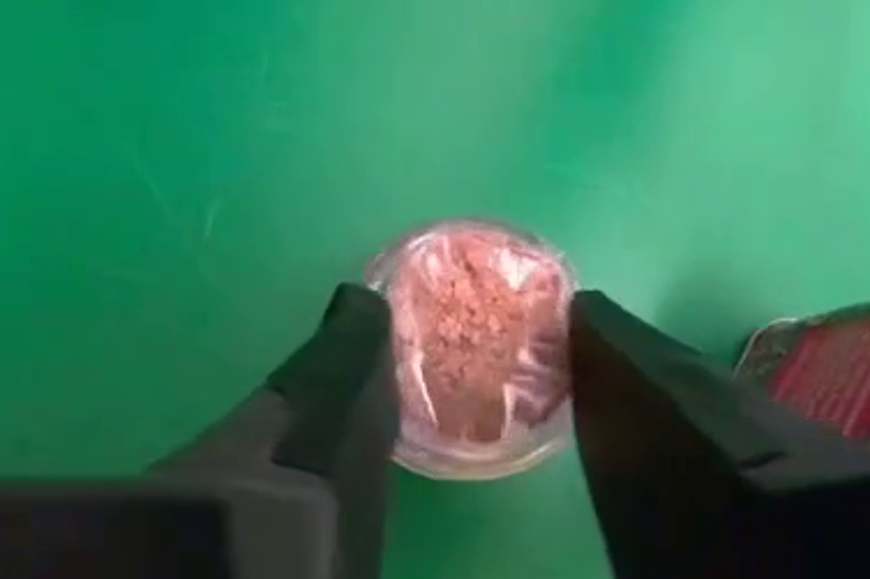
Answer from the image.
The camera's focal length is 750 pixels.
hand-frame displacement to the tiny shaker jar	0.2 cm left, 0.2 cm down, 0.4 cm back
